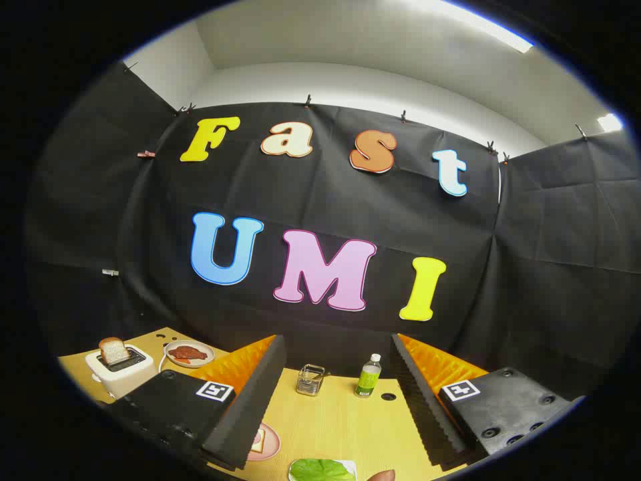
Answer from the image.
Q: Which sits further from the lens, pixel (390, 409) or the black cloth wall located at (336, 200)? Answer in a sentence.
A: Of the black cloth wall located at (336, 200) and pixel (390, 409), the more remote from the camera is the black cloth wall located at (336, 200).
Q: Which sits further from the lens, pixel (203, 156) or pixel (516, 333)? Answer in a sentence.
A: Of pixel (516, 333) and pixel (203, 156), the more remote from the camera is pixel (203, 156).
Q: How far is pixel (302, 180) away from the black cloth wall located at (336, 200)? Answer in a sentence.
A: The vector from pixel (302, 180) to the black cloth wall located at (336, 200) has a length of 175 millimeters.
Q: Pixel (362, 135) — depth? Answer in a sentence.
A: The depth of pixel (362, 135) is 892 millimeters.
Q: Estimate the distance between the camera and pixel (329, 226). Answer in a sentence.
A: Judging by eye, pixel (329, 226) is 841 millimeters from the camera.
Q: How long would a straight line from pixel (455, 223) to pixel (203, 156) be? Answer in a sentence.
A: Taking depth into account, pixel (455, 223) and pixel (203, 156) are 1261 millimeters apart.
Q: How far back from the lens is pixel (302, 180)? Answer in a sentence.
A: Along the camera's viewing axis, pixel (302, 180) is 872 millimeters out.
